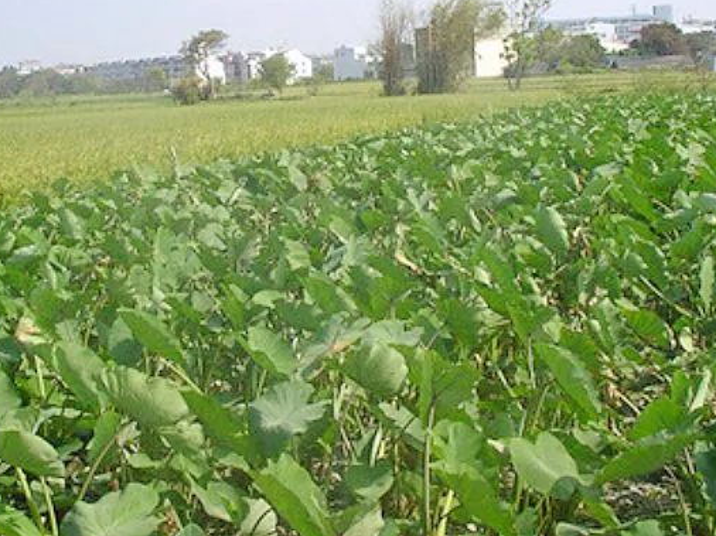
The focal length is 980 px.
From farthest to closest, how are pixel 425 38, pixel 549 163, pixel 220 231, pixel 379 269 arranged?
pixel 425 38
pixel 549 163
pixel 220 231
pixel 379 269

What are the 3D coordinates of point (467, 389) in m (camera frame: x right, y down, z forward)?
(0.17, 0.19, 1.54)

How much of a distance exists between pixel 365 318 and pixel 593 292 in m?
1.07

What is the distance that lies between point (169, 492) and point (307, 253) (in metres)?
1.05

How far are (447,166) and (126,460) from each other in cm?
394

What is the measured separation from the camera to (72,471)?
225 cm

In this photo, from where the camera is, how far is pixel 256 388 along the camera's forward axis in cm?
196

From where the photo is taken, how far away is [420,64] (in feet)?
155

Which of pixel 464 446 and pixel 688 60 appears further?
pixel 688 60

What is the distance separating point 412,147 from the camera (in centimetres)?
703

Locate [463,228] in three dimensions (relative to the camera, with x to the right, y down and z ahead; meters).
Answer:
(0.39, -0.15, 3.63)

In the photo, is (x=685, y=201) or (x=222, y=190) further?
(x=222, y=190)

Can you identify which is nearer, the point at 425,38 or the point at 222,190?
the point at 222,190

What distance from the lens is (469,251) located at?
3.06 m

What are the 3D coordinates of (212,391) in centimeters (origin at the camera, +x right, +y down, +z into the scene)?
(-35, 29, 235)

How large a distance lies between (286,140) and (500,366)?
1194cm

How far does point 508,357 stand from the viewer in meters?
2.83

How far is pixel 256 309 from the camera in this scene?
2.12 meters

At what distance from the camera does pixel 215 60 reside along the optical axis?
76.6 m

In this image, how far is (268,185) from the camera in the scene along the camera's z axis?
193 inches

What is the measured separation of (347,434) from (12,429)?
104cm

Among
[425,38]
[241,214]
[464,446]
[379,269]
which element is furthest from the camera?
[425,38]

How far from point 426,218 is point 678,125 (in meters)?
7.22
